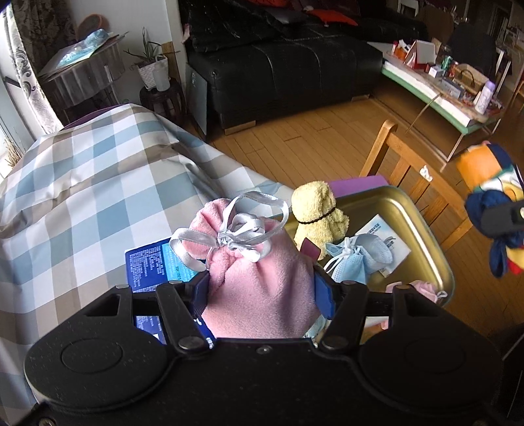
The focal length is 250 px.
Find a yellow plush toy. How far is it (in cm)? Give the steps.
Location: (323, 223)
Opposite edges: (296, 189), (329, 242)
Apparent size = √((329 - 296)² + (242 - 189)²) = 62 px
True size ≈ 7.5 cm
Depth = focal length × true size / apparent size = 250 × 7.5 / 62 = 30.2 cm
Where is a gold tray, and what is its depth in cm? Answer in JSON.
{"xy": [426, 263], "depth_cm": 29.8}
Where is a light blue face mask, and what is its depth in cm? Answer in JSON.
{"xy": [361, 255], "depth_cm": 24.3}
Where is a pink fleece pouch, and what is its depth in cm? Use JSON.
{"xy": [264, 298], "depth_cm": 11.2}
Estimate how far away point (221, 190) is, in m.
0.499
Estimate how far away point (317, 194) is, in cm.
27.6
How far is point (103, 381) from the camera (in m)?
0.038
